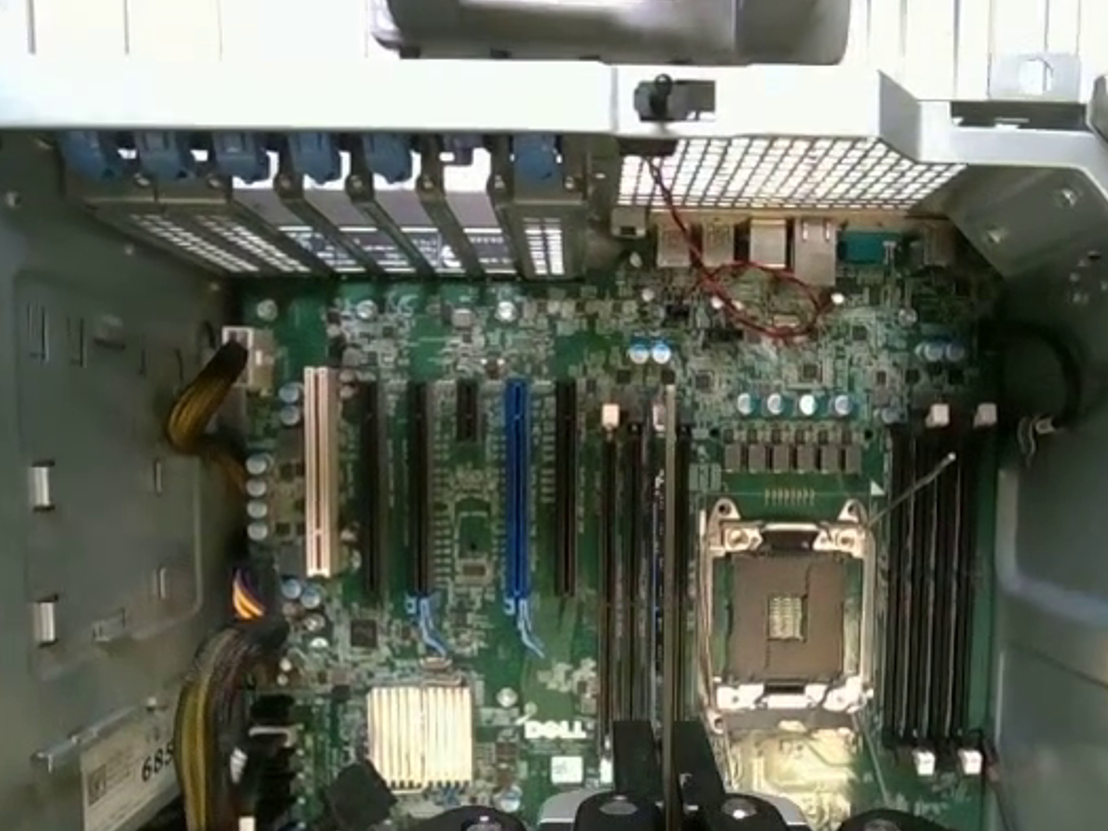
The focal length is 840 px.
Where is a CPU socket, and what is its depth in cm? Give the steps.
Position in the image: (787, 586)
Opposite edges: (784, 718), (787, 520)
Size in the image = sqrt((787 - 784)^2 + (718 - 520)^2) = 198 px
True size: about 8.7 cm
Depth = focal length * true size / size in the image = 840 * 8.7 / 198 = 36.9 cm
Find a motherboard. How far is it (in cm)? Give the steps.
Position in the image: (550, 512)
Opposite edges: (249, 536), (989, 525)
Size in the image = sqrt((989 - 249)^2 + (536 - 525)^2) = 740 px
True size: about 31.6 cm
Depth = focal length * true size / size in the image = 840 * 31.6 / 740 = 35.9 cm
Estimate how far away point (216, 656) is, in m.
0.279
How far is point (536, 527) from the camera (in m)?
0.358
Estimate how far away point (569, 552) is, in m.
0.351
